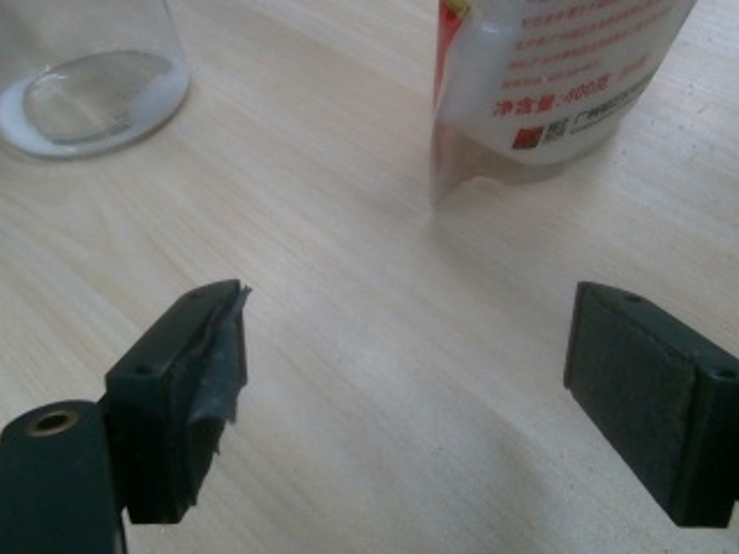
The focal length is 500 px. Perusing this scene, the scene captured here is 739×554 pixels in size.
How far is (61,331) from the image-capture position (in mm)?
151

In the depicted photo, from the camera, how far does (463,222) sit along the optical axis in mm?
172

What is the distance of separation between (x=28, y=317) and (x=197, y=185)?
7.0cm

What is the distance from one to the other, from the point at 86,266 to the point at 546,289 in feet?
0.490

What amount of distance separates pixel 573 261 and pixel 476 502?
0.082 metres

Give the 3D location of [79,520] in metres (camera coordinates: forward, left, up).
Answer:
(0.048, 0.028, -0.024)

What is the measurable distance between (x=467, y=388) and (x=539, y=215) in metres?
0.069

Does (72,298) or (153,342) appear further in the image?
(72,298)

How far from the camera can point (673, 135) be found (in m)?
0.195

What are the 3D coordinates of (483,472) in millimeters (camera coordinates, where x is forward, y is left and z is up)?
(128, -29, -50)

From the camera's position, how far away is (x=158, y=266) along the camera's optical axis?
164mm

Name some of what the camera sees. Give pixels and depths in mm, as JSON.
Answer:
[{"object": "red-and-white pouch", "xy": [550, 70], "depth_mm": 133}]

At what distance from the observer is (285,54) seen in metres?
0.228

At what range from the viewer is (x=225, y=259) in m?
0.165

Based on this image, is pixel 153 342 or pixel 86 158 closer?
pixel 153 342

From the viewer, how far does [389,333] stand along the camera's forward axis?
15.0 centimetres

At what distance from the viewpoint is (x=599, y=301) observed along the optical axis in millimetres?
89

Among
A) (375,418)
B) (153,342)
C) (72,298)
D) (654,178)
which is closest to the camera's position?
(153,342)
